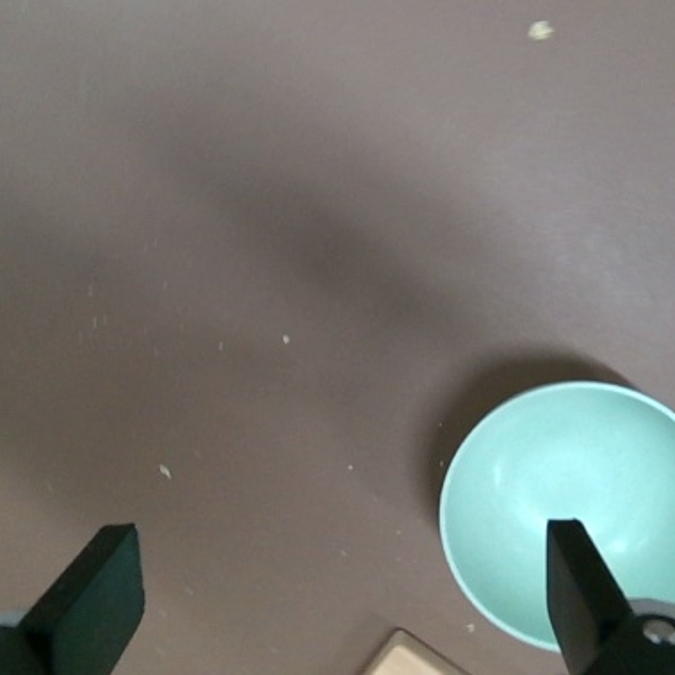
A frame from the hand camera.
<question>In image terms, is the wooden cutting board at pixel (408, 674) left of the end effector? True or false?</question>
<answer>false</answer>
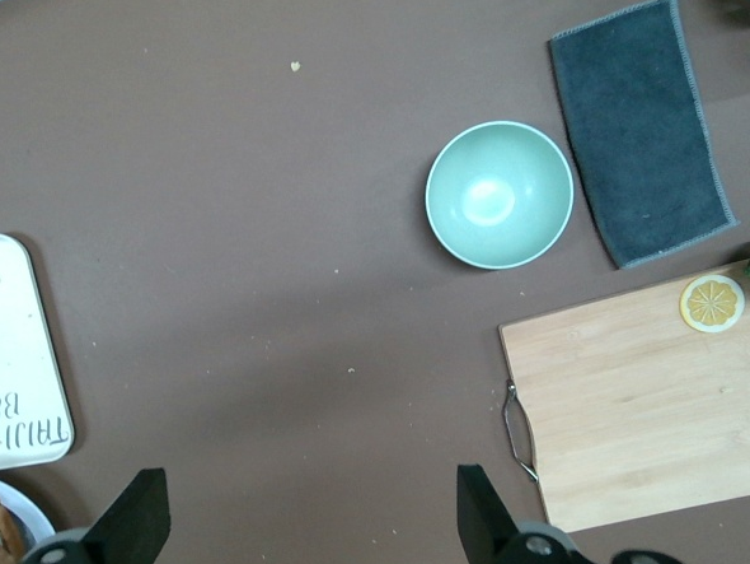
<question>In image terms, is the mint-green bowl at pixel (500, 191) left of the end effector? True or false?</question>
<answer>false</answer>
